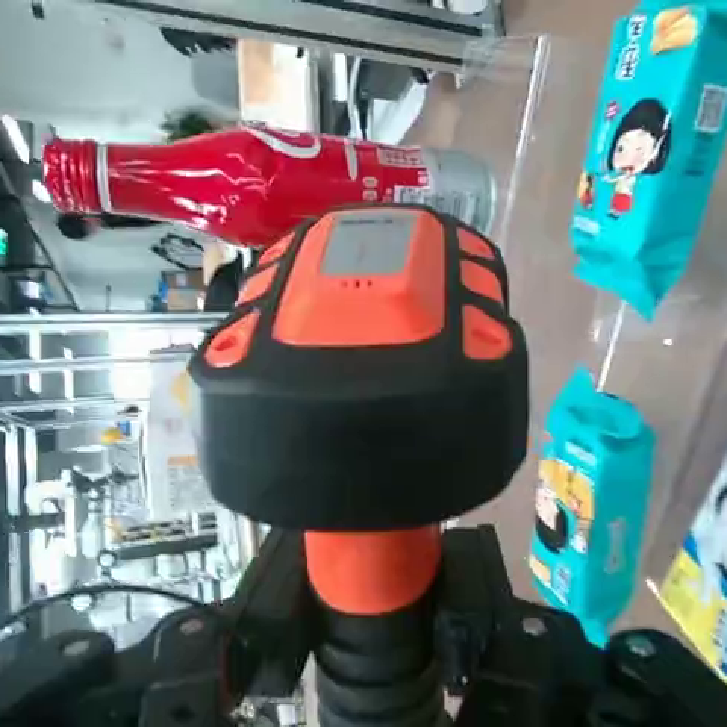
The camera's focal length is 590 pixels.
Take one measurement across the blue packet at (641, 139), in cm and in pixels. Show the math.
Real size ≈ 5.2 cm
Edge pixels: (593, 124), (717, 164)
Size in pixels = √((717 − 593)² + (164 − 124)²) = 130 px
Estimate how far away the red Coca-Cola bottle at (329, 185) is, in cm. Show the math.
Real size ≈ 18.5 cm
Edge pixels: (46, 185), (492, 185)
Size in pixels = 492 − 46 = 446 px
Distance = focal length × real size / size in pixels = 590 × 18.5 / 446 = 24.5 cm
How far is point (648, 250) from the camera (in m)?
0.230
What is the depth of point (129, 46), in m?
5.045
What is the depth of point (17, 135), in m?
5.430
